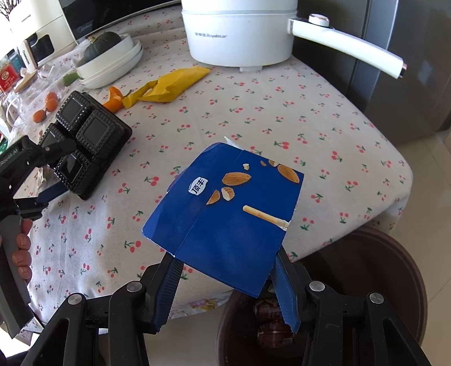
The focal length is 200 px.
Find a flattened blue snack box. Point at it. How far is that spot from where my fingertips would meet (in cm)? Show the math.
Where the fingertips would meet: pixel (227, 243), depth ~ 12.9 cm
Flattened blue snack box: pixel (225, 208), depth ~ 10.7 cm
Ahead = object depth - fingertip depth = 10.7 - 12.9 = -2.2 cm
Right of the fingertips ~ -0.1 cm
Down from the fingertips ~ -2.6 cm
Straight-line distance = sqrt(ahead**2 + right**2 + down**2) = sqrt((-2.2)**2 + (-0.1)**2 + (-2.6)**2) = 3.4 cm
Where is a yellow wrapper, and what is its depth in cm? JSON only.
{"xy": [175, 84], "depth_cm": 28.3}
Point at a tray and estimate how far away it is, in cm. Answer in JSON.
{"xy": [93, 132], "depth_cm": 19.5}
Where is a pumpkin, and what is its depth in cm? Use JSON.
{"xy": [102, 46], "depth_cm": 30.8}
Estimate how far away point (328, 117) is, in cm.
24.6
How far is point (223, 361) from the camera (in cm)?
14.1
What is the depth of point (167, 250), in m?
0.094
